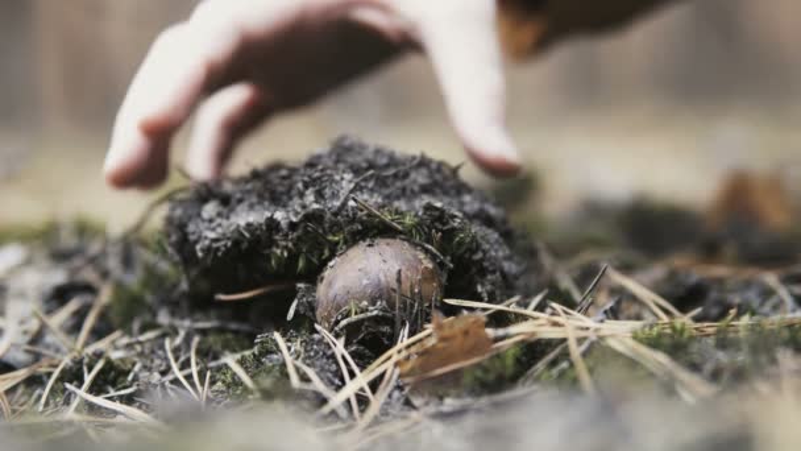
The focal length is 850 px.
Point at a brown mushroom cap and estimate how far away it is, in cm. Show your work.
Location: (377, 278)
Opposite edges: (316, 293), (435, 265)
Apparent size = √((435 - 316)² + (293 - 265)²) = 122 px
Real size ≈ 3.8 cm
Distance from the camera = focal length × real size / apparent size = 850 × 3.8 / 122 = 26.5 cm
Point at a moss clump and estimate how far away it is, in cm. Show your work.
Location: (343, 218)
Opposite edges: (169, 220), (532, 249)
Apparent size = √((532 - 169)² + (249 - 220)²) = 364 px
Real size ≈ 12.7 cm
Distance from the camera = focal length × real size / apparent size = 850 × 12.7 / 364 = 29.7 cm
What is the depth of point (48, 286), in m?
0.383
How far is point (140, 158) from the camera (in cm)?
33.7
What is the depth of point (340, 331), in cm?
26.1
